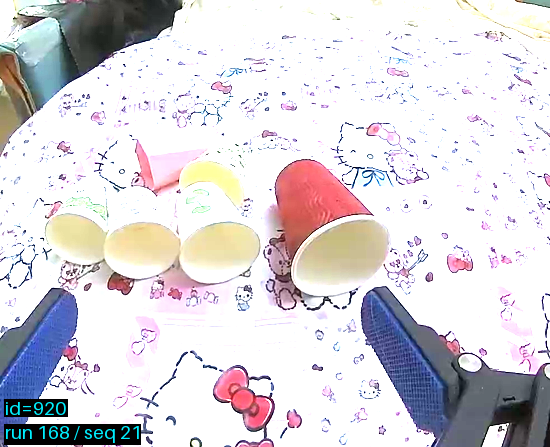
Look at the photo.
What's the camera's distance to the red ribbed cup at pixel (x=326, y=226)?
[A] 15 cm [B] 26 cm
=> B
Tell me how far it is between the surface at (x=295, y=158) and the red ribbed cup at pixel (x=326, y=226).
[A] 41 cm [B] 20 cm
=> B
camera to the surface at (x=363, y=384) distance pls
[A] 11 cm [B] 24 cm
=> B
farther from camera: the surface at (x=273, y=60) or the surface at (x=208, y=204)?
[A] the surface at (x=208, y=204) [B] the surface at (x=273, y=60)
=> B
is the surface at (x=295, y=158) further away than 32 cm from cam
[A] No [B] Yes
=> B
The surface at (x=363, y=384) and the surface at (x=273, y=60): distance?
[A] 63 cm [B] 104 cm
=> A
